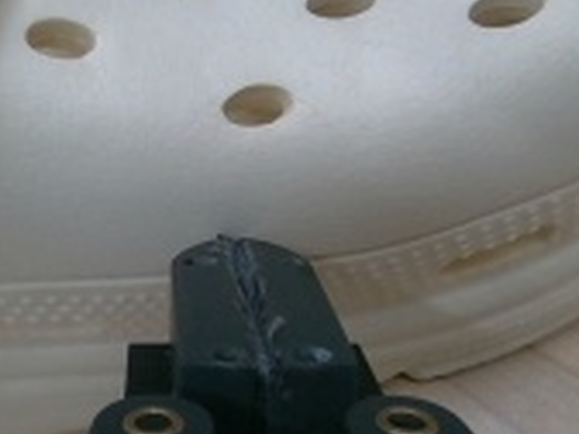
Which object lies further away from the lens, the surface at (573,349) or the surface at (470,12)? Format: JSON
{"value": "surface at (573,349)"}

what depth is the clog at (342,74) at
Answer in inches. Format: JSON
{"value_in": 3.9}

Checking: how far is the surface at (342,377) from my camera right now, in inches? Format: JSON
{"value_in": 3.0}

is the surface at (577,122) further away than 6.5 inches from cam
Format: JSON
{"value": false}

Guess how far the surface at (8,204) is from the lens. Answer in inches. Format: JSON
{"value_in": 3.6}

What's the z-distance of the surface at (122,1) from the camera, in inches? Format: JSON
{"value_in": 4.0}

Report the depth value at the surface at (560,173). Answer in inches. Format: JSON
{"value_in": 4.1}

